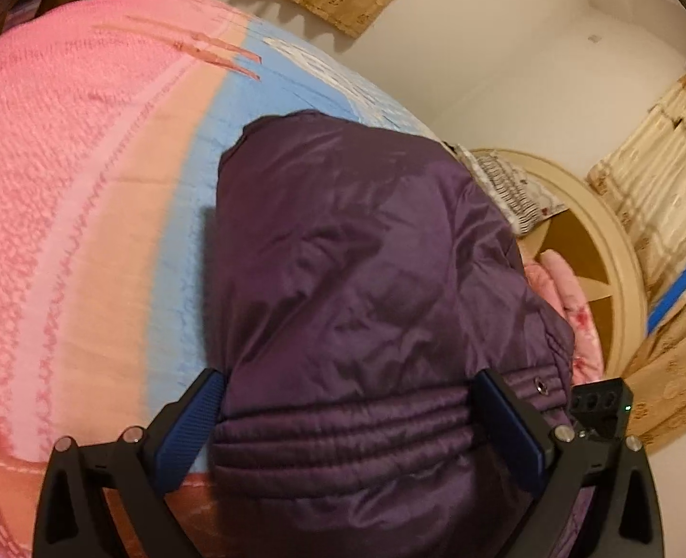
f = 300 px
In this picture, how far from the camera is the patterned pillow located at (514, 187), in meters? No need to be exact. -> 1.30 meters.
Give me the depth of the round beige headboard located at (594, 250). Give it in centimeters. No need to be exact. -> 95 centimeters.
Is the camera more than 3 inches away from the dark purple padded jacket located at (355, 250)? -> Yes.
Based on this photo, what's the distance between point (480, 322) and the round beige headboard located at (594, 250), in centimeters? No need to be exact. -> 135 centimeters.
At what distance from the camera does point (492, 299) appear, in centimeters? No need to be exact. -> 12 centimeters.
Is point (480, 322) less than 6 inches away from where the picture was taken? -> Yes.
